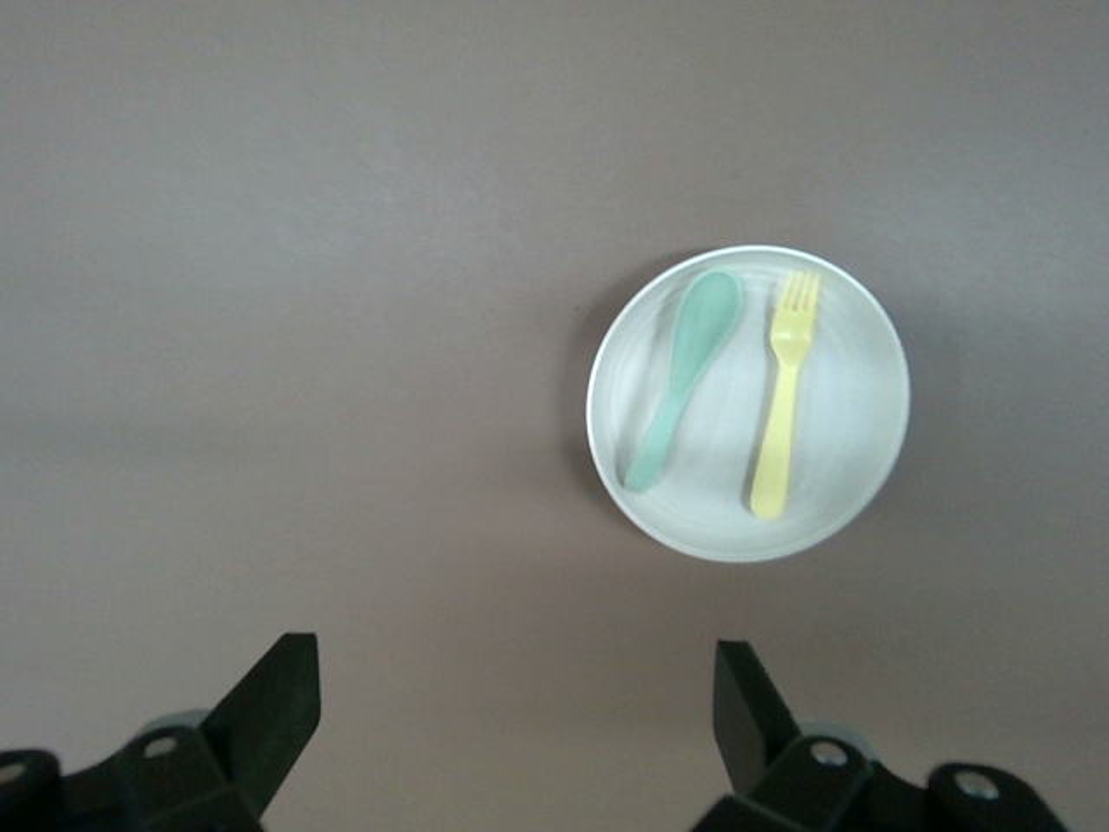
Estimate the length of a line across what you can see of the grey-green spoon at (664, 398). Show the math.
Real span ~ 14.7 cm
Edges: (624, 481), (728, 272)
Apparent span = sqrt((728 - 624)**2 + (481 - 272)**2) = 233 px
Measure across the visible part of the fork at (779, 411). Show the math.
Real span ~ 16.0 cm
Edges: (763, 517), (800, 273)
Apparent span = sqrt((800 - 763)**2 + (517 - 273)**2) = 247 px
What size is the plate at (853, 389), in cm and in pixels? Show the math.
Real span ~ 20.1 cm
Edges: (588, 403), (908, 403)
Apparent span = 908 - 588 = 320 px
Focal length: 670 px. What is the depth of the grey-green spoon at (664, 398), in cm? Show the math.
Depth = focal length * real span / apparent span = 670 * 14.7 / 233 = 42.3 cm
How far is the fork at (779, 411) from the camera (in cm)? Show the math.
Depth = focal length * real span / apparent span = 670 * 16.0 / 247 = 43.4 cm
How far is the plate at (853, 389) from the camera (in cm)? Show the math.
Depth = focal length * real span / apparent span = 670 * 20.1 / 320 = 42.1 cm
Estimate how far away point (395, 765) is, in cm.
50.3
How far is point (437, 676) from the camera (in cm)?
48.6
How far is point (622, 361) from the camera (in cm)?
43.2
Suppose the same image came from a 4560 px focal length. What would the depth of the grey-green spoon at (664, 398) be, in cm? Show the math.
Depth = focal length * real span / apparent span = 4560 * 14.7 / 233 = 287.7 cm
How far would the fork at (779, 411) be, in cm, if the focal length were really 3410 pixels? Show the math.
Depth = focal length * real span / apparent span = 3410 * 16.0 / 247 = 220.9 cm
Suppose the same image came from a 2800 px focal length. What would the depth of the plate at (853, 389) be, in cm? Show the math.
Depth = focal length * real span / apparent span = 2800 * 20.1 / 320 = 175.9 cm
